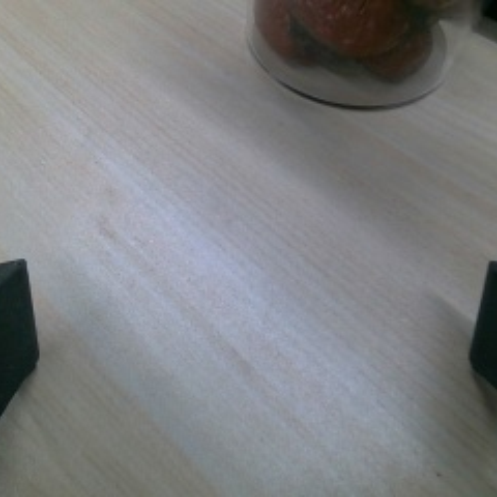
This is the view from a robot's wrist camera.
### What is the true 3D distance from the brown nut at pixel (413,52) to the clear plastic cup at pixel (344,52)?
0.7 inches

